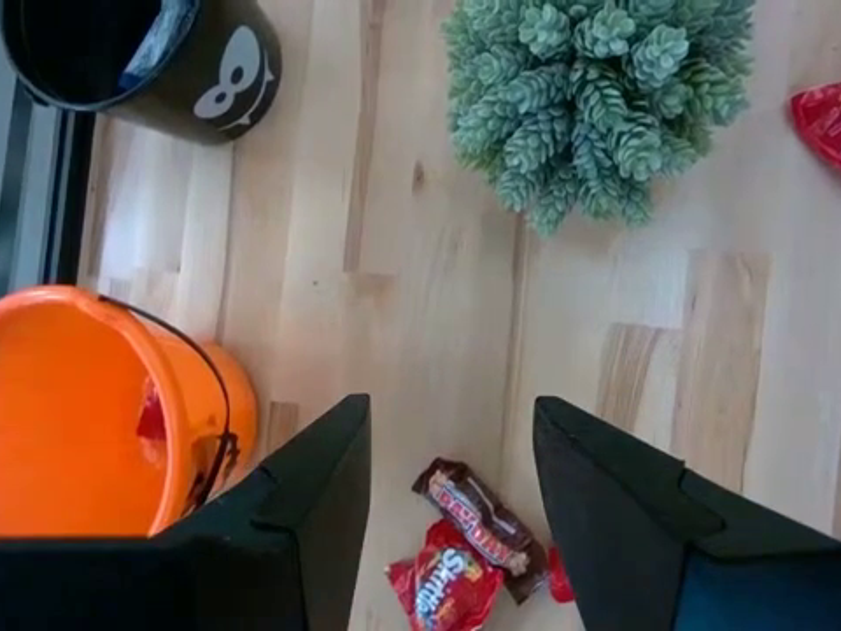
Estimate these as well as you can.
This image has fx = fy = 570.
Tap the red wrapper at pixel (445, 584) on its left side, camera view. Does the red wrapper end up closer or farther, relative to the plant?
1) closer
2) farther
1
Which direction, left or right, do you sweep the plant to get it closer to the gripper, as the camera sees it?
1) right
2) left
2
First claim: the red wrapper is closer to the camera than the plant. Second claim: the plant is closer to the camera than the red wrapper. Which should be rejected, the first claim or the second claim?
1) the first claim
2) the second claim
1
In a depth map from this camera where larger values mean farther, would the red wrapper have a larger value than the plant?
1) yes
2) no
1
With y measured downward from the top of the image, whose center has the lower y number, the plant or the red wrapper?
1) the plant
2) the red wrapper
1
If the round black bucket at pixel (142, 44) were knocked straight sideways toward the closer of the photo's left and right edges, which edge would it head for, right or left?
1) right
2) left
2
